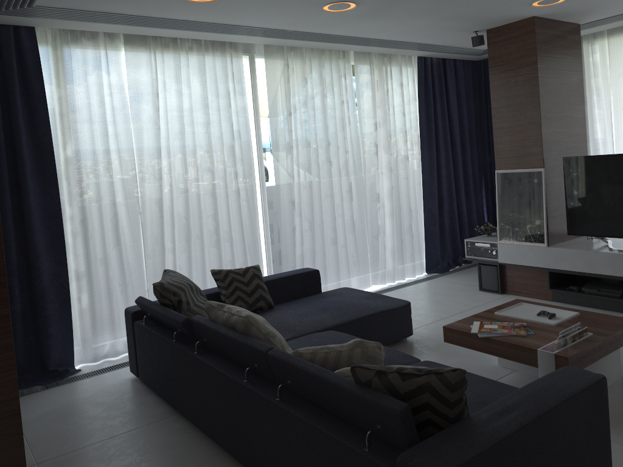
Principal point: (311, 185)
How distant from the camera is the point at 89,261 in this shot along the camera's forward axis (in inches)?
162

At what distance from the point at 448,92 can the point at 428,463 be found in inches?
217

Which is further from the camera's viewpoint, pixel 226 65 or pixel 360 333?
pixel 226 65

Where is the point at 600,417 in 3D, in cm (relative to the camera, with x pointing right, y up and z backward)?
(111, -89, -207)

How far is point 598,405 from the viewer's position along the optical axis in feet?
6.75

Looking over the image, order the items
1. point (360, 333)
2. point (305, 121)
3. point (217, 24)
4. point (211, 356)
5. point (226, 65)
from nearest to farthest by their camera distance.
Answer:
point (211, 356) < point (360, 333) < point (217, 24) < point (226, 65) < point (305, 121)

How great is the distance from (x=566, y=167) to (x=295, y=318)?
2.80 metres

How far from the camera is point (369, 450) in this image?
5.90ft

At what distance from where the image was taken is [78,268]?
4.13 meters

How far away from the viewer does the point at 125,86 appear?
434 cm

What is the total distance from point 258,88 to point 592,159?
3086mm

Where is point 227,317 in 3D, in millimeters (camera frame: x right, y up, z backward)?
(-437, -683, -2788)

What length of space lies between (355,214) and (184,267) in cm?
195

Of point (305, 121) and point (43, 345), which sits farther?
point (305, 121)

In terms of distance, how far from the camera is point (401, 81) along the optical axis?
19.9ft

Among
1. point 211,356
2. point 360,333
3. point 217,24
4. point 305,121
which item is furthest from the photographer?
point 305,121

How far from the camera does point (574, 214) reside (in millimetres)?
4761

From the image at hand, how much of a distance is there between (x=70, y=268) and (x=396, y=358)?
2.57 meters

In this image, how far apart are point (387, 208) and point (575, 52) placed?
7.95 ft

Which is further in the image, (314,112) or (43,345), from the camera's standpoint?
(314,112)

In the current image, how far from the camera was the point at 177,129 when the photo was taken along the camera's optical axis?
4.58 meters

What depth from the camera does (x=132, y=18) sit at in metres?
3.82

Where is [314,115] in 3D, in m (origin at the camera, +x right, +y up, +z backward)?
(0.03, 0.70, -5.38)
